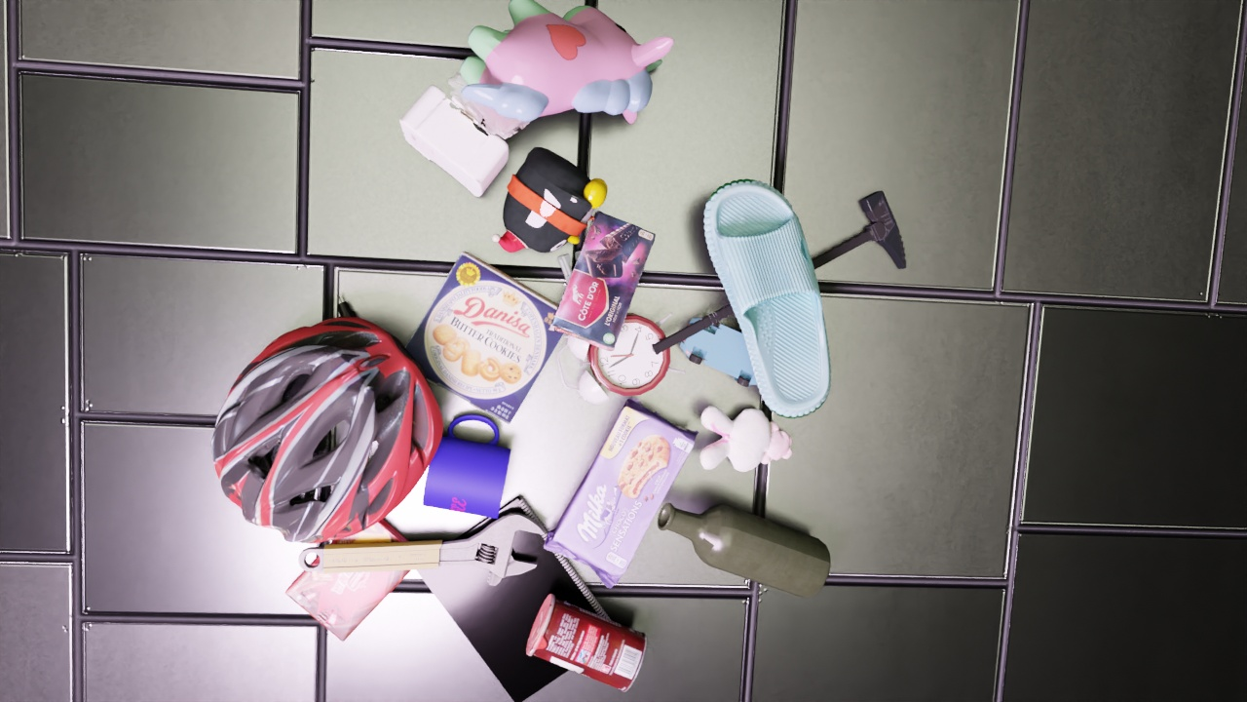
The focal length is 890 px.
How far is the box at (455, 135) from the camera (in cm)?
95.2
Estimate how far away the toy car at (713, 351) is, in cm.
103.7
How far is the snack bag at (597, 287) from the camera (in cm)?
99.2
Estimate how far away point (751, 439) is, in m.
1.024
